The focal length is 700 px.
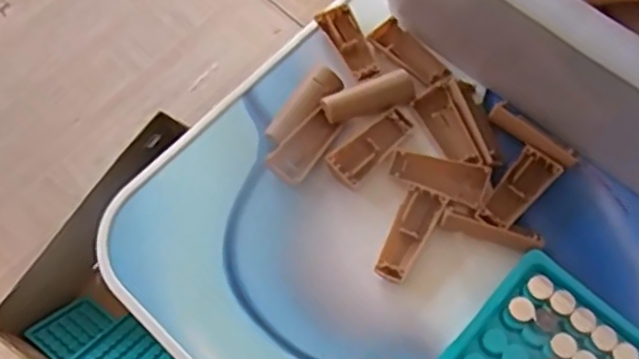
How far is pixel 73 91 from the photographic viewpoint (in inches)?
40.74

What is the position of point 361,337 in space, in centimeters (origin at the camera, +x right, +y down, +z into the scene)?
(2.0, 7.7, 33.8)

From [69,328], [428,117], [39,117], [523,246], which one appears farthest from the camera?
[39,117]

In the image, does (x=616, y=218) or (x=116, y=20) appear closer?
(x=616, y=218)

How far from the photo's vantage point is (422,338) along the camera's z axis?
334 millimetres

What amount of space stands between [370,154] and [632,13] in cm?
14.2

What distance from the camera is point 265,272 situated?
35.1 centimetres

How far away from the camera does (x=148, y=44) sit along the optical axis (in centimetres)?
106.4

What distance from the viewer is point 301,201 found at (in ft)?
1.191

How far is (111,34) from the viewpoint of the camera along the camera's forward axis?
1.062 m

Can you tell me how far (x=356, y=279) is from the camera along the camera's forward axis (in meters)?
0.349

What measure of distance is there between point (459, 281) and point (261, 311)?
0.323 feet

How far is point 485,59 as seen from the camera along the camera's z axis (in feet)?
1.252

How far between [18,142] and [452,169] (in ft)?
2.706

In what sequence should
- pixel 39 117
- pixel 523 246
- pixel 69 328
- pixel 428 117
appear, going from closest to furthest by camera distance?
pixel 523 246 < pixel 428 117 < pixel 69 328 < pixel 39 117

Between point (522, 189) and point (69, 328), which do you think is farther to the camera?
point (69, 328)

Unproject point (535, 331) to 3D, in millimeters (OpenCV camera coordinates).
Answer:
(100, 71, 324)

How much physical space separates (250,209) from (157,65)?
757 millimetres

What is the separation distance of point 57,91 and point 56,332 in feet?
1.234

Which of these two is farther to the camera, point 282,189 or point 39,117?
point 39,117

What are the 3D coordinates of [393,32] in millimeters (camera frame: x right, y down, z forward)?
(42, -84, 400)

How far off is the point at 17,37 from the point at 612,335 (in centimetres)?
101.5

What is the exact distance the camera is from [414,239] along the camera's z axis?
1.139 ft
